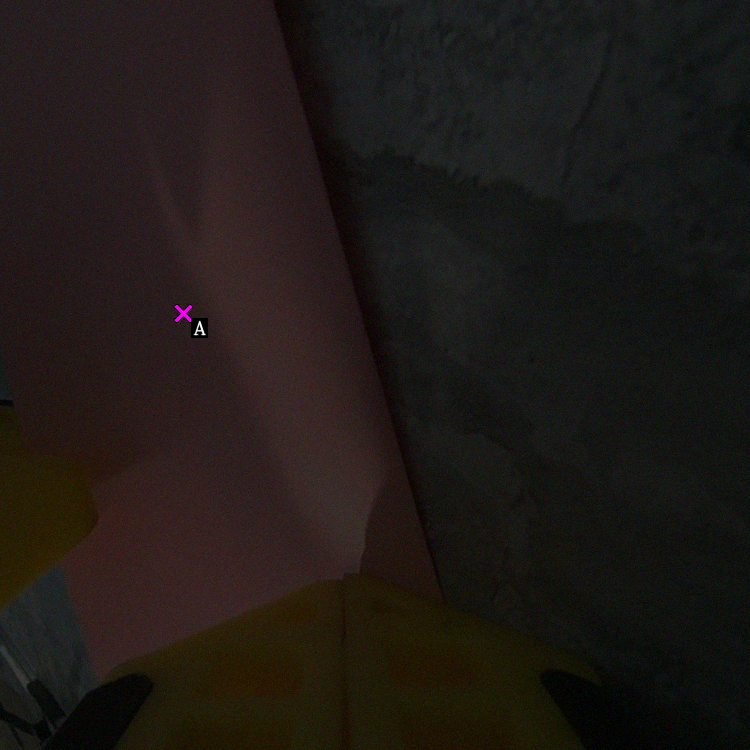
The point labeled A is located 5.2 cm from the end effector's fingertips.
